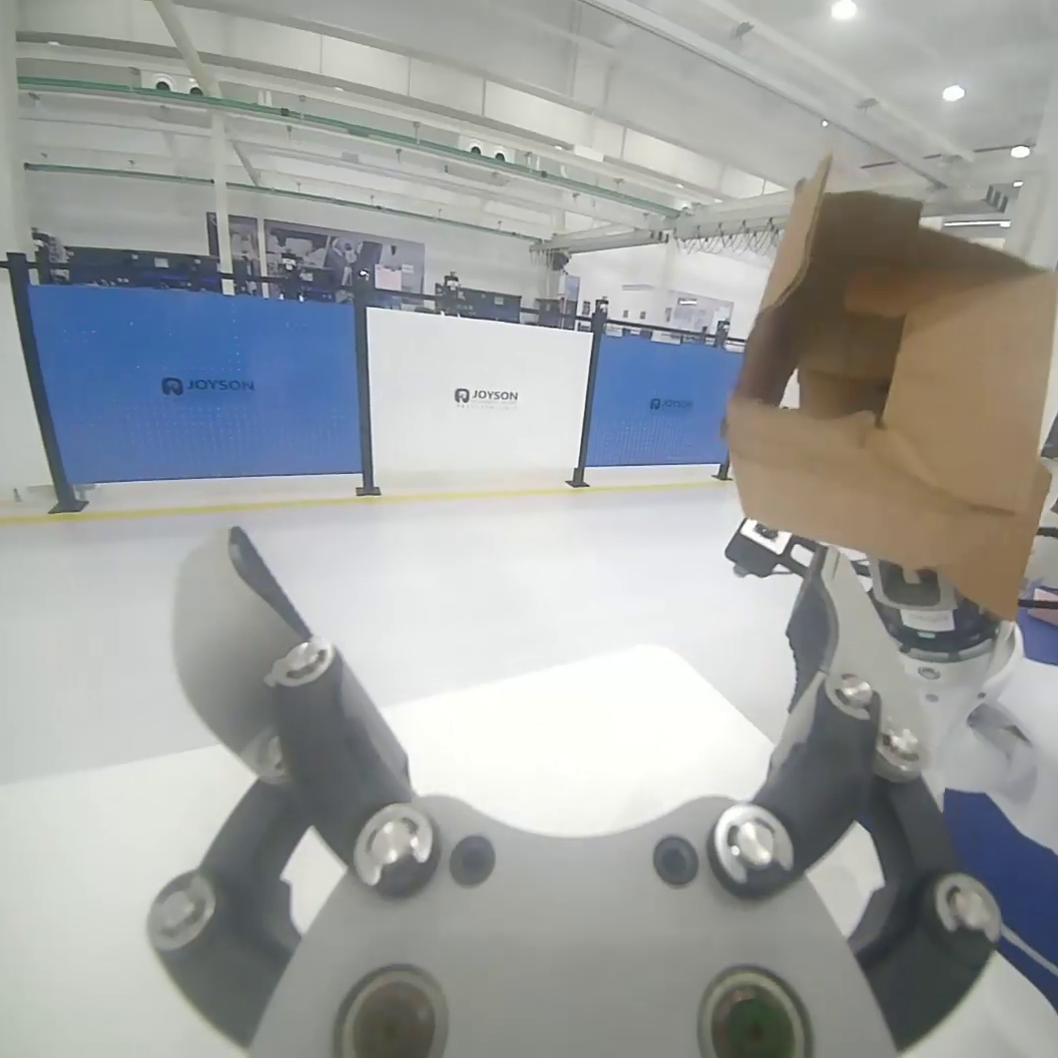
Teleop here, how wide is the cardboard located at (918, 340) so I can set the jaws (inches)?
3.1
